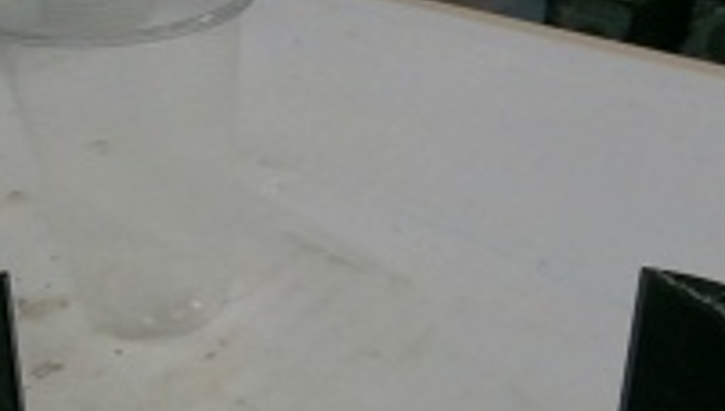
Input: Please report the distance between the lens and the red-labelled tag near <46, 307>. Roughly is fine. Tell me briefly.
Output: This image doesn't seem to have a red-labelled tag in it.
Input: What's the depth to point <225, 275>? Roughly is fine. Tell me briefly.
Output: Point <225, 275> lies at roughly 23 centimeters from the camera.
